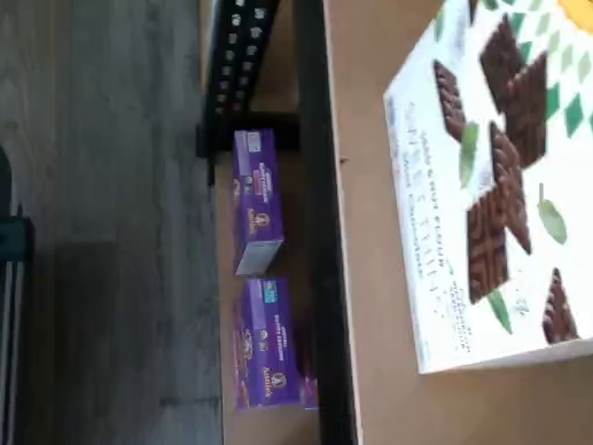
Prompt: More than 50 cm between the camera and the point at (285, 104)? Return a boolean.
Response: true

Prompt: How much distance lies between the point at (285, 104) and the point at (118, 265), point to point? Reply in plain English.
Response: Roughly 34.4 cm.

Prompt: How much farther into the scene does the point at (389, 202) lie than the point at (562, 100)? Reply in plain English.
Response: Depth difference is 13.9 cm.

